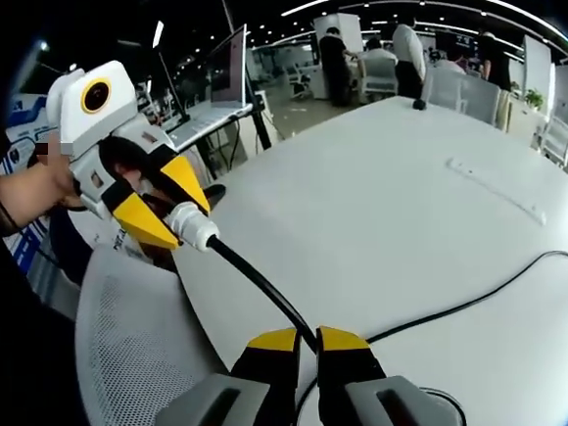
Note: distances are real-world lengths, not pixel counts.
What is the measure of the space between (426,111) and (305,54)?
4.904 metres

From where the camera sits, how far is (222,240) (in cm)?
36.4

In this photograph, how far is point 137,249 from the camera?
605 millimetres

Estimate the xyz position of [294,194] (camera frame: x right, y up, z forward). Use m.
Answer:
(0.020, 0.037, 0.410)

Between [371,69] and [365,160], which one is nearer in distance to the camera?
[365,160]

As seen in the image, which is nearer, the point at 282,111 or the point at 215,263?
the point at 215,263

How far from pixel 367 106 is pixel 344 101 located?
287.5 cm

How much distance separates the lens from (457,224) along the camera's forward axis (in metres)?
0.254

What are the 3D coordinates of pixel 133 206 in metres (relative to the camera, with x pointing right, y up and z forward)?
(-0.097, 0.006, 0.108)

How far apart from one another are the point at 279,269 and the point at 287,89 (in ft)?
15.650

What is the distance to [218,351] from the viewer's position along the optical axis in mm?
216

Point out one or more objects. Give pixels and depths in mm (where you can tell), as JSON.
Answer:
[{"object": "gland", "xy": [193, 226], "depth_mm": 113}, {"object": "cable", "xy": [261, 284]}]

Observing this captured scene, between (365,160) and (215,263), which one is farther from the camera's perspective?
(365,160)

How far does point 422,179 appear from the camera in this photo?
352mm

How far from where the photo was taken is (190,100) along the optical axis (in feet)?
12.686

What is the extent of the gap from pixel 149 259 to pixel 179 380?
0.611m

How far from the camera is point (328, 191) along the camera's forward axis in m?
0.390

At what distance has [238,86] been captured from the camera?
1.542 feet
